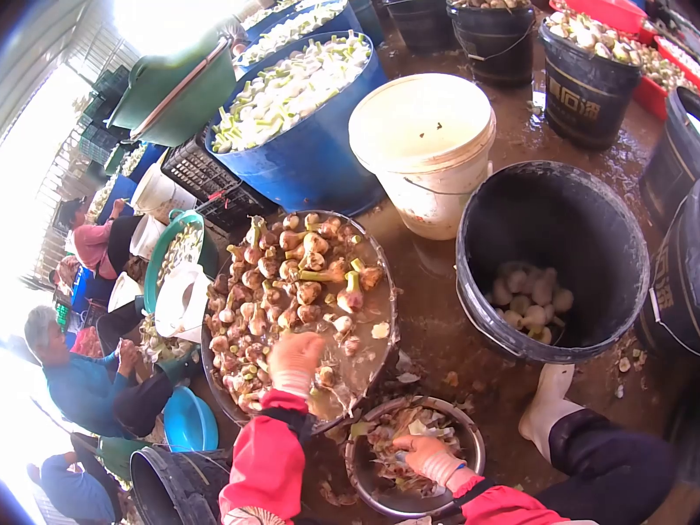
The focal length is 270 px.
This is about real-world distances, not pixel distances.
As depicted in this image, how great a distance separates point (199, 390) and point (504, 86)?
186.4 cm

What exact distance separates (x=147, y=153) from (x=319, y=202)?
2.82m

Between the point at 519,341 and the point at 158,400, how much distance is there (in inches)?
49.82

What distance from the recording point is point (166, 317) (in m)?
0.85

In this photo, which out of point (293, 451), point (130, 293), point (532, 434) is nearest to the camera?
point (293, 451)

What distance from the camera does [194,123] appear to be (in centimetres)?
75.8

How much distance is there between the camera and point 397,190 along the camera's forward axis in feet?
1.95

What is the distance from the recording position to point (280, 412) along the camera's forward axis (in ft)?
1.18

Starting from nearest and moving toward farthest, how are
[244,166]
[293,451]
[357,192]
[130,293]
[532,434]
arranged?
[293,451] → [532,434] → [244,166] → [357,192] → [130,293]

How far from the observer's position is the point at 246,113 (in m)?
0.72

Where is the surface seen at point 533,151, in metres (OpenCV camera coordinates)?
(0.641, -0.402, 0.739)

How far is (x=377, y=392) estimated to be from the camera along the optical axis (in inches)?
25.72

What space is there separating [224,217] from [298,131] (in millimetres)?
823

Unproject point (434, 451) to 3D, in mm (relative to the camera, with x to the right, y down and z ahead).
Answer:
(137, 315, 356)

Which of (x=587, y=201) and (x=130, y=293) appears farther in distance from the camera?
(x=130, y=293)

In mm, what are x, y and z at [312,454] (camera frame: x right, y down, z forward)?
(-120, 573, 659)

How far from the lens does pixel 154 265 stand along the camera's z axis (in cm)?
125.0

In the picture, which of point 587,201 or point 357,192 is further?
point 357,192

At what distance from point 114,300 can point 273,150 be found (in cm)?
149.3

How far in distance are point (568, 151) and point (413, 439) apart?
1.02 m

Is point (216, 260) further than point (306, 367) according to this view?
Yes

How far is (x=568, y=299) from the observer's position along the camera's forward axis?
1.634ft

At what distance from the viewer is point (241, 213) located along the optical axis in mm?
1095
